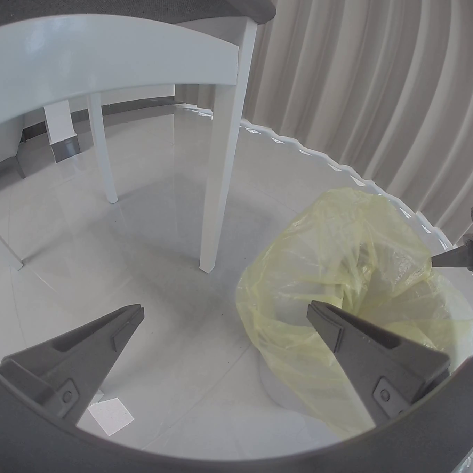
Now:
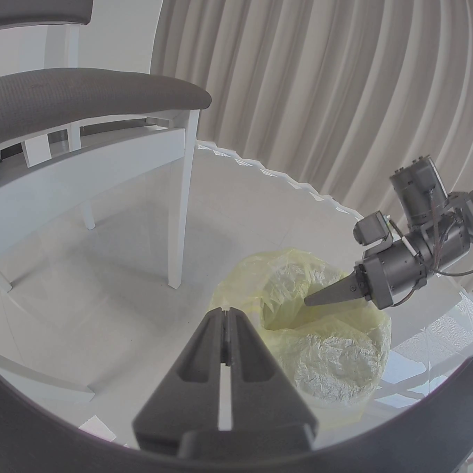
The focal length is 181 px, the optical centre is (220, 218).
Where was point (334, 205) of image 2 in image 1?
[377, 191]
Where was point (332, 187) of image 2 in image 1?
[375, 172]
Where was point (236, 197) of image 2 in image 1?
[274, 174]
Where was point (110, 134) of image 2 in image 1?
[138, 112]
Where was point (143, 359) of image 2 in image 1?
[165, 356]
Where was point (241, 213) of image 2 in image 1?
[280, 191]
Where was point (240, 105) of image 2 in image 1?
[276, 79]
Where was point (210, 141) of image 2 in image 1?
[243, 118]
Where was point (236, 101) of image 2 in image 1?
[271, 74]
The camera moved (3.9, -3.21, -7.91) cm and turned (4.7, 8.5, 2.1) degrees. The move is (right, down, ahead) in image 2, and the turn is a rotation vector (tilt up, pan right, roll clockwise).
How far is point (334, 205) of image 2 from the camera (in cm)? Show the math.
Same point in image 1: (377, 191)
Lens distortion: too large to triangulate
Estimated depth ≈ 112.4 cm
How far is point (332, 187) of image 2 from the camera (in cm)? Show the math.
Same point in image 1: (375, 172)
Lens distortion: too large to triangulate
Estimated depth ≈ 111.5 cm
